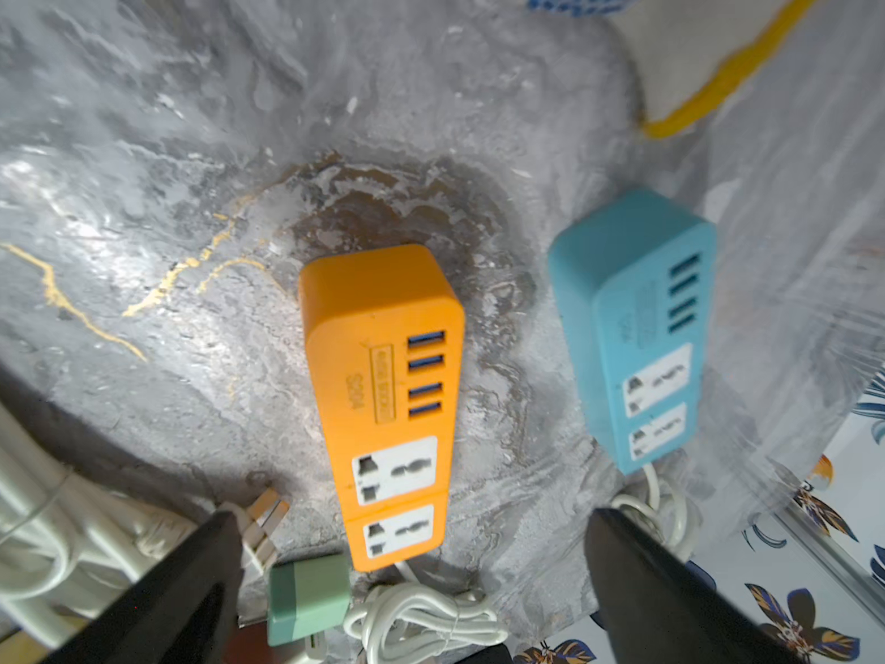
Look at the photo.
> the orange power strip located at column 383, row 400, width
Measure in cm.
Somewhere near 5 centimetres.
> Measure the blue strip located at column 642, row 330 to the orange power strip located at column 383, row 400, straight line. Measure in cm.
That's roughly 10 centimetres.
> The orange power strip located at column 383, row 400 or the blue strip located at column 642, row 330: which one is farther away from the camera?
The blue strip is the more distant one.
